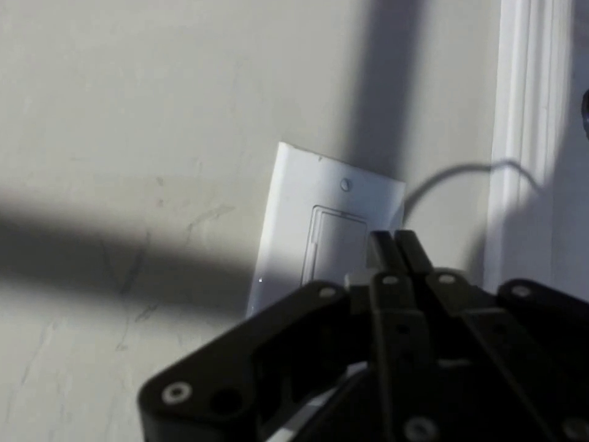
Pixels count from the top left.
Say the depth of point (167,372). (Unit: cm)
9.3 cm
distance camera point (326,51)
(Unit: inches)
10.0 in
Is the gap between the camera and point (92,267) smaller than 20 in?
yep
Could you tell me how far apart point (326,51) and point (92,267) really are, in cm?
16.6 cm
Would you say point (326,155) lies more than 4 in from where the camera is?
yep
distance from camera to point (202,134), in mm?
217 mm
